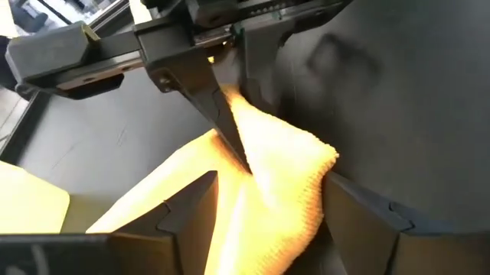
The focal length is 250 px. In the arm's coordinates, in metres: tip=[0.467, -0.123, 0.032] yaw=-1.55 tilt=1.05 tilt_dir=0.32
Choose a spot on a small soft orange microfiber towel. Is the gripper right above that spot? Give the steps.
Small soft orange microfiber towel: pixel (267, 176)
Where the gripper would land: (277, 190)
Gap right in the picture ≈ -0.004 m
Gap up in the picture ≈ 0.008 m
Picture right, in the arm's axes = (cos(yaw), sin(yaw)) = (cos(-1.55), sin(-1.55)) = (0.021, -1.000)
Picture up, in the arm's axes = (-sin(yaw), cos(yaw)) = (1.000, 0.021)
Move = gap right × picture right + gap up × picture up = -0.004 × (0.021, -1.000) + 0.008 × (1.000, 0.021) = (0.008, 0.004) m
Goal = tip + move = (0.467, -0.123) + (0.008, 0.004) = (0.475, -0.119) m
Length of the move = √(0.008² + 0.004²) = 0.009 m
Lined up (within 0.02 m)? 0.009 < 0.02, so yes
